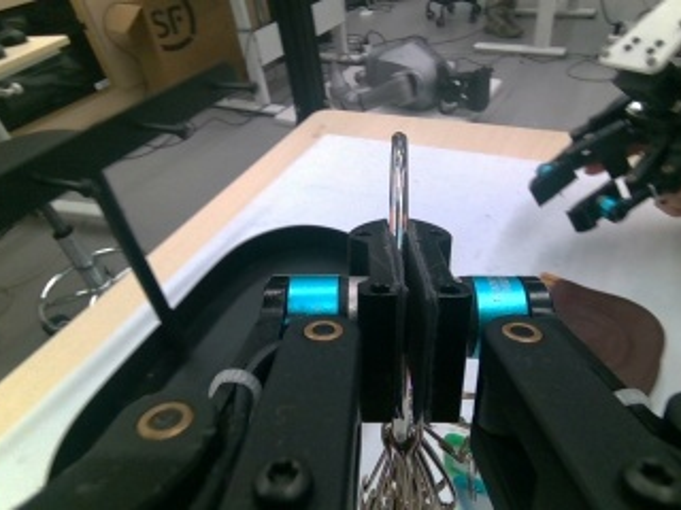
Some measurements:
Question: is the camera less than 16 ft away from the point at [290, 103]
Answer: Yes

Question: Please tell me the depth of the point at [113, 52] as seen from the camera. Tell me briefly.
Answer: 7.9 ft, roughly.

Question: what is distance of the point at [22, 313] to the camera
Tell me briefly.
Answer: Roughly 4.6 ft from the viewpoint.

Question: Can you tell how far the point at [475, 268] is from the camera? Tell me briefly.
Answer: Roughly 1.3 ft.

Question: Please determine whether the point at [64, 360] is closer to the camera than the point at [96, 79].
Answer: Yes

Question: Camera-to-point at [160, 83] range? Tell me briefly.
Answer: Around 8.1 ft.

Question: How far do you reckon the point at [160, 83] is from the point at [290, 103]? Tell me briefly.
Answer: Estimated: 2.3 ft.

